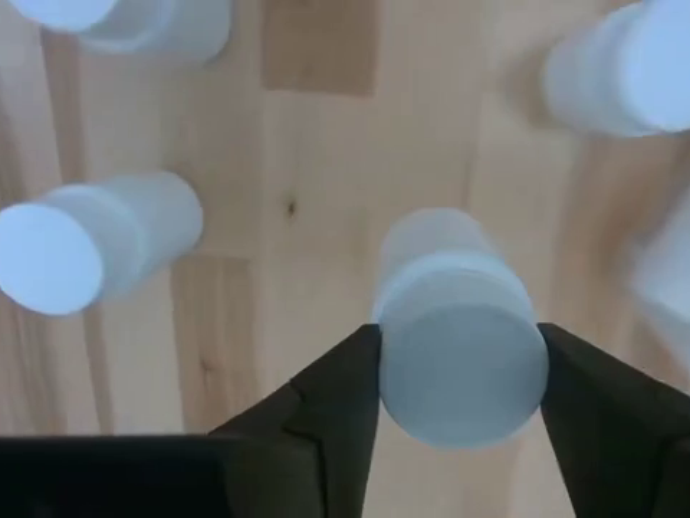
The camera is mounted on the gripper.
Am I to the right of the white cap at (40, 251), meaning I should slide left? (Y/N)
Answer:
Y.
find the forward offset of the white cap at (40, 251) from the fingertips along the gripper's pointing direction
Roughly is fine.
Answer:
0.03 m.
